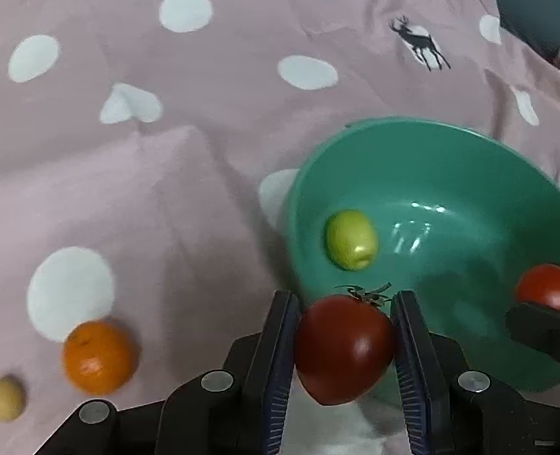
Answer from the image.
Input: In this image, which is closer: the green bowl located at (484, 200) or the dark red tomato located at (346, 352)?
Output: dark red tomato
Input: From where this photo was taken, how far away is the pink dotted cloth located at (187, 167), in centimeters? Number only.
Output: 30.7
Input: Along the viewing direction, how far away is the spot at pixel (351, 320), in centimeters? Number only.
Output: 10.6
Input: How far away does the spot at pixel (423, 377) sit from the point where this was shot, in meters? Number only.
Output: 0.080
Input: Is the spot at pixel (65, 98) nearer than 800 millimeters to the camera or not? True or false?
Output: True.
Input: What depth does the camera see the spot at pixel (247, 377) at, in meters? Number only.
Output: 0.089
